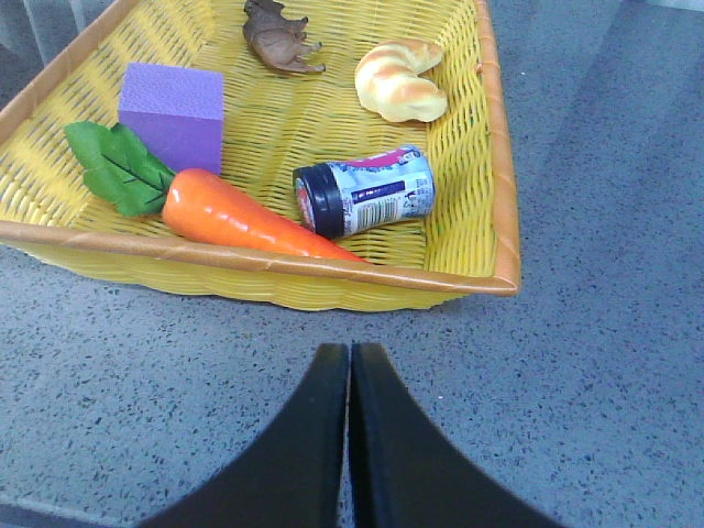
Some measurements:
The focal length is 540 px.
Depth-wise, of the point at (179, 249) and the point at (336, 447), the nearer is the point at (336, 447).
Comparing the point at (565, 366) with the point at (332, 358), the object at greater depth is the point at (565, 366).
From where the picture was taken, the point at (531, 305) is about 34.0 cm away.
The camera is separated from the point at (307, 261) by 24.6 cm.
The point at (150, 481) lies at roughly 25.4 cm from the camera.
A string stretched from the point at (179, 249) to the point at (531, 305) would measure 21.7 cm.
